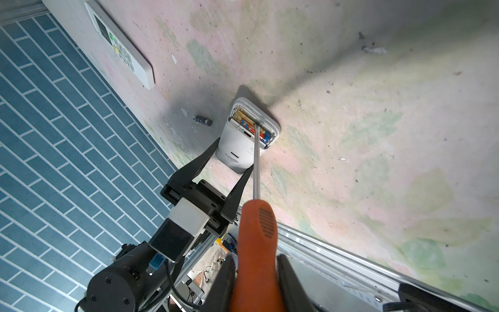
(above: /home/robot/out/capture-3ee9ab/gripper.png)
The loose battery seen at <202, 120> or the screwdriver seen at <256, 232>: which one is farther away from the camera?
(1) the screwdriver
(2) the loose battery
2
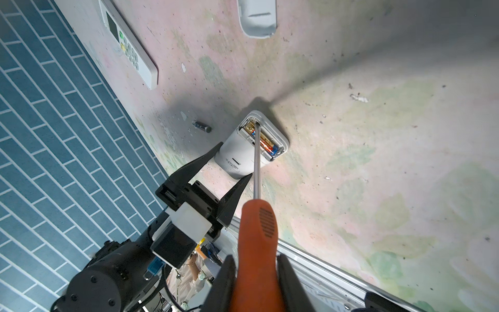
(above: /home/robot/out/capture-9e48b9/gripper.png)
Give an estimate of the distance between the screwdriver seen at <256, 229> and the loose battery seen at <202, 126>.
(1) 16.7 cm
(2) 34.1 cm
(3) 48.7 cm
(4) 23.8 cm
4
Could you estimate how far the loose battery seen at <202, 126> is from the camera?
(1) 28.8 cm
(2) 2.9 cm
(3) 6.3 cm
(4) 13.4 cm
1
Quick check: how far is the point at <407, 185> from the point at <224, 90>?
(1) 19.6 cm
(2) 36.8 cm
1
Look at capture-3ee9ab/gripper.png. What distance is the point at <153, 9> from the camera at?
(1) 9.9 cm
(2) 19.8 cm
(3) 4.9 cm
2
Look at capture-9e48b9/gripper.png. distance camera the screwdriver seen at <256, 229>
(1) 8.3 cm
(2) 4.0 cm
1
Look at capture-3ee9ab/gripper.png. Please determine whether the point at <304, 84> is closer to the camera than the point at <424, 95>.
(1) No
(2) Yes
1
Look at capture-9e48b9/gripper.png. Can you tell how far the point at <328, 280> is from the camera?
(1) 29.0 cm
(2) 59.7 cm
1
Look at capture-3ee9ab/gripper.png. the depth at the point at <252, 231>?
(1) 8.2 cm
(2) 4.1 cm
1
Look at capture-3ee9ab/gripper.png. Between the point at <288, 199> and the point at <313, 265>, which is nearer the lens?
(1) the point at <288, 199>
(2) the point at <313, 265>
1
